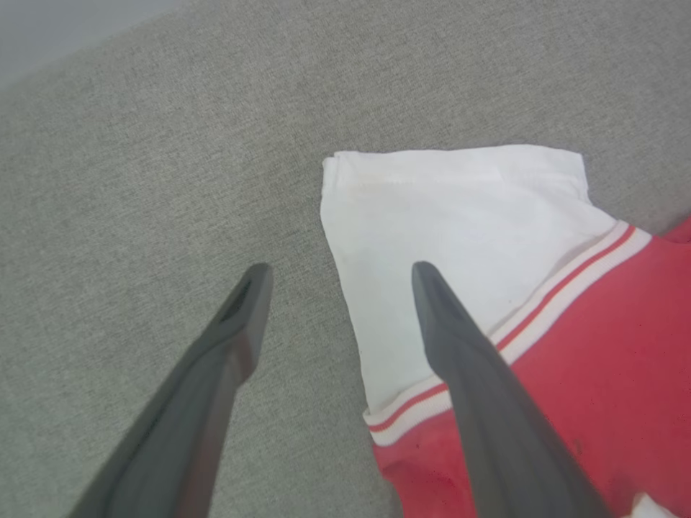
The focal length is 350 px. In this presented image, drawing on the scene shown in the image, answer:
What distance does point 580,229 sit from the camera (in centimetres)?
17.8

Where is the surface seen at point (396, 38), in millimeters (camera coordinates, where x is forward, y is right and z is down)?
(194, 30, -127)

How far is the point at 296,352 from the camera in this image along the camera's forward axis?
0.172 metres

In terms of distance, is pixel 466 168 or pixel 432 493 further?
pixel 466 168

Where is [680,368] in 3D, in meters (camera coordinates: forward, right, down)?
(0.181, 0.186, 0.061)

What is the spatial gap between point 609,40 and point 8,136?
0.353 m

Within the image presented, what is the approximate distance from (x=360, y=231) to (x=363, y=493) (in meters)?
0.128

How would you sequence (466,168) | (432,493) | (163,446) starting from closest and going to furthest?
(163,446) → (432,493) → (466,168)

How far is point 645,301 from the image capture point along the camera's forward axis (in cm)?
18.2

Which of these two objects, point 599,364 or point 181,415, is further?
point 599,364

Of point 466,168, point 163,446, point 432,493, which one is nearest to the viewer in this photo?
point 163,446

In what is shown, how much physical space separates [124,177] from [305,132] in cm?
9.7

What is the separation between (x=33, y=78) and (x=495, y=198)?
0.876 ft

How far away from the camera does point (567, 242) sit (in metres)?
0.178

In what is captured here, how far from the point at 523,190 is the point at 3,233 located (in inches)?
10.64

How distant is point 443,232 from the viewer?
0.177 meters

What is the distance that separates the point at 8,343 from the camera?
0.170 m

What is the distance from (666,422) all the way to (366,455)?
162mm

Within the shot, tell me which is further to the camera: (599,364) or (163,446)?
(599,364)

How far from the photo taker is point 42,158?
184 mm

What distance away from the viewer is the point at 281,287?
0.175m

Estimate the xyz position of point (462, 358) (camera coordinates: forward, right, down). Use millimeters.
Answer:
(73, 25, 21)

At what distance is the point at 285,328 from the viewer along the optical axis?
0.173 metres
